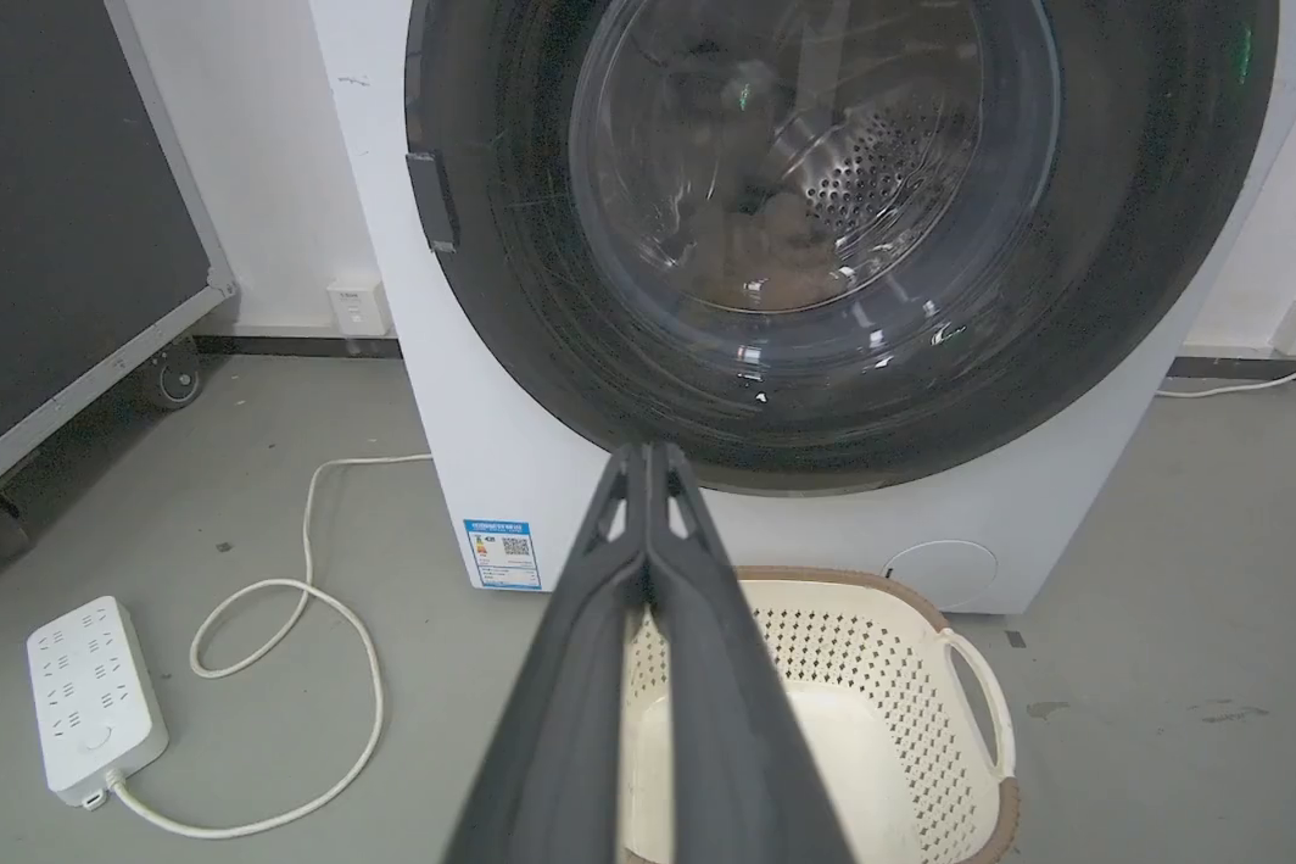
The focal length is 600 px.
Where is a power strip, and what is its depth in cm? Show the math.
Location: (99, 714)
Endpoints: (38, 721), (151, 685)
Size in pixels = √((151 - 38)² + (721 - 685)²) = 119 px
True size ≈ 11.2 cm
Depth = focal length · true size / size in pixels = 600 · 11.2 / 119 = 56.5 cm
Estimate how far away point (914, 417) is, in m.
0.43
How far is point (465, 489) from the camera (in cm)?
57.8
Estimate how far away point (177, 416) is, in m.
1.03
